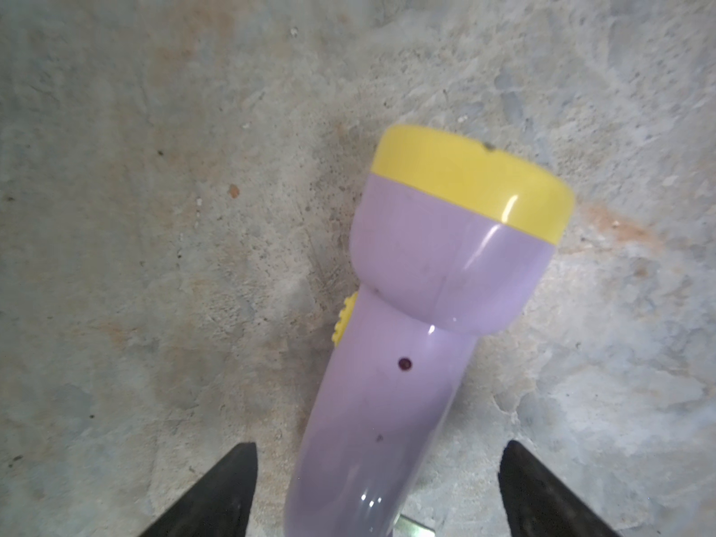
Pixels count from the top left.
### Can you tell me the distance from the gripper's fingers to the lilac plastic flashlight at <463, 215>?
Roughly 7 cm.

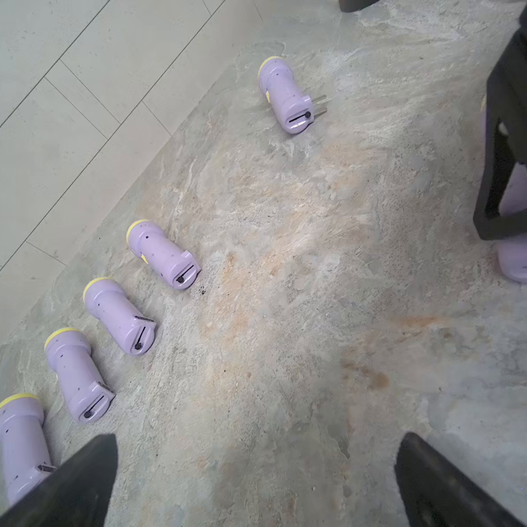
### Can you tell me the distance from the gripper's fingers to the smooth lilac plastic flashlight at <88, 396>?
Roughly 25 cm.

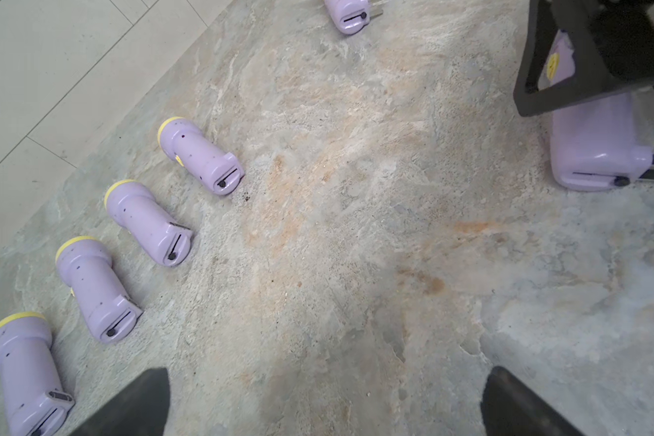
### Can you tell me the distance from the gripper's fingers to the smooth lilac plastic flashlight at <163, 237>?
Roughly 24 cm.

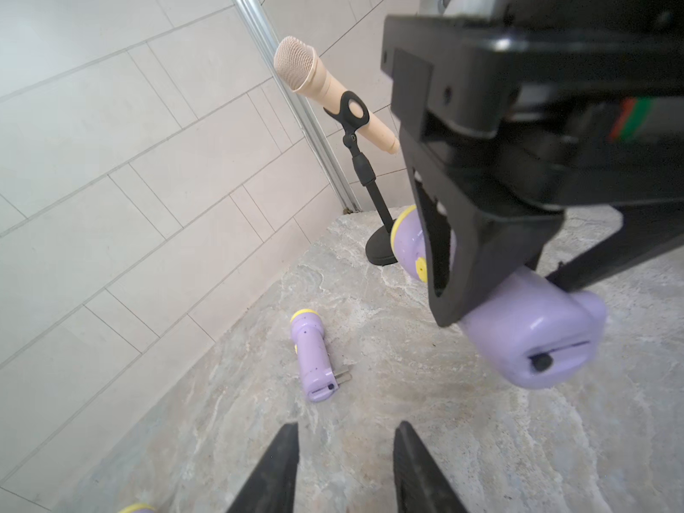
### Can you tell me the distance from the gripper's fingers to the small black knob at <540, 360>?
Roughly 7 cm.

